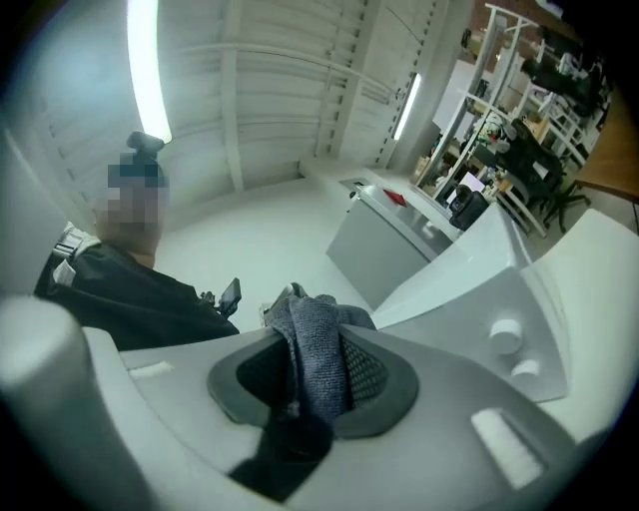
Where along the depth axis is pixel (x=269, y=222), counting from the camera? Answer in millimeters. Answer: 1346 millimeters
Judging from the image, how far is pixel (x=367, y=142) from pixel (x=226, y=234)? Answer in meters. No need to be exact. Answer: 2.71 meters
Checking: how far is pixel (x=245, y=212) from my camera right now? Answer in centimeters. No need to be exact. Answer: 137 centimeters
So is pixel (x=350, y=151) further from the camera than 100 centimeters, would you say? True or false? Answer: true
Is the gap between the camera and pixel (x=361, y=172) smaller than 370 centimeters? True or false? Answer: true
